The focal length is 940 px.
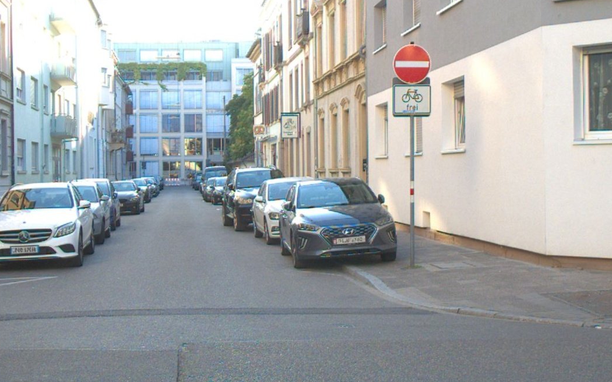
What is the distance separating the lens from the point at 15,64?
1437 inches

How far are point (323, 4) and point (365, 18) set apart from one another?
696 cm

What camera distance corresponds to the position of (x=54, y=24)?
47395 millimetres

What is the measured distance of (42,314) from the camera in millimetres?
10542

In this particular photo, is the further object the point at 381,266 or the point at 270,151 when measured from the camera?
the point at 270,151

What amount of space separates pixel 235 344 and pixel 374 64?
60.1 ft

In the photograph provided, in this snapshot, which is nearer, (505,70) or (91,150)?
(505,70)

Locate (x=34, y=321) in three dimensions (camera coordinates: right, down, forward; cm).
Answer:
(-291, 134, 1000)

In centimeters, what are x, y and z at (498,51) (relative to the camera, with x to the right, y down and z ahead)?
(319, -222, 1581)

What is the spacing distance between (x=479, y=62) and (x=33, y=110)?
93.7 ft

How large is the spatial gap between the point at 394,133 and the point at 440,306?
12605 millimetres

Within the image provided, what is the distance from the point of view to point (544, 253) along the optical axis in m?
14.4

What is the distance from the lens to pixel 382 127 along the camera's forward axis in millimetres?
25753

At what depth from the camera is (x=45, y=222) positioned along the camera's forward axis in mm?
16075

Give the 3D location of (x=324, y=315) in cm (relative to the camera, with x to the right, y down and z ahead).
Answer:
(20, 131, 1041)

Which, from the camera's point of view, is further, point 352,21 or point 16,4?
point 16,4

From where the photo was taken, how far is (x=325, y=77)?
3441 centimetres

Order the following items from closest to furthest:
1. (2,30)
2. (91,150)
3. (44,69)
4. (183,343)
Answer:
(183,343) → (2,30) → (44,69) → (91,150)

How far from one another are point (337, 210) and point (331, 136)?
18706 millimetres

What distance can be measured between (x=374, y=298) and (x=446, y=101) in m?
7.92

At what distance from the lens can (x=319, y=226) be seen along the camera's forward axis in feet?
51.8

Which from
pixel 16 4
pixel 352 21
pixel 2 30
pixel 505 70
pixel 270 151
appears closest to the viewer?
pixel 505 70

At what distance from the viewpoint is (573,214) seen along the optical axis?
13698 millimetres
